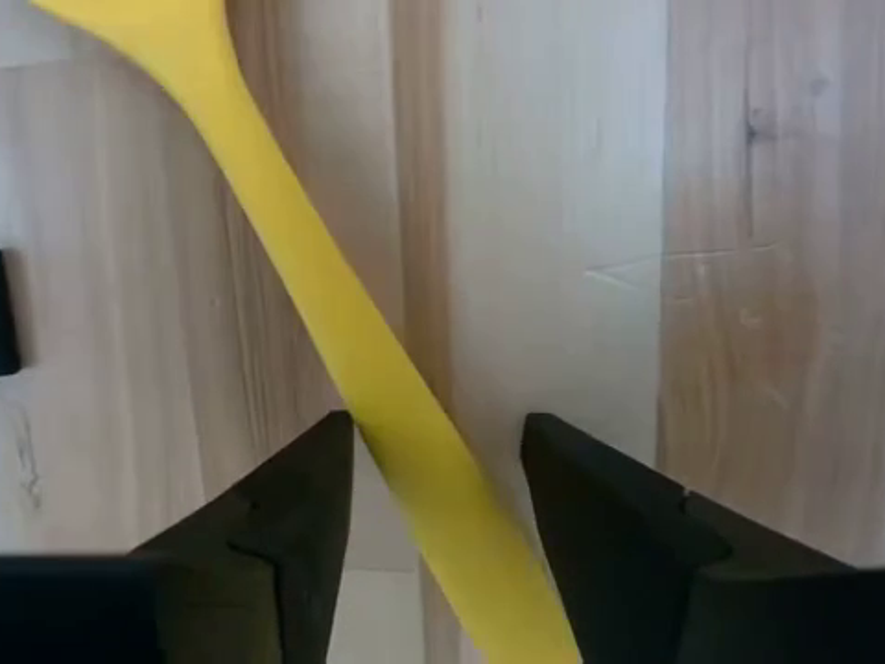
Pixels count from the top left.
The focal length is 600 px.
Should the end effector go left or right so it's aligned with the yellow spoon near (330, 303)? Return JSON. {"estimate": "left"}
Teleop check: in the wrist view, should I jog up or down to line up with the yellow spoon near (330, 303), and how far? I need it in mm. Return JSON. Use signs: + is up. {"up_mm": 26}
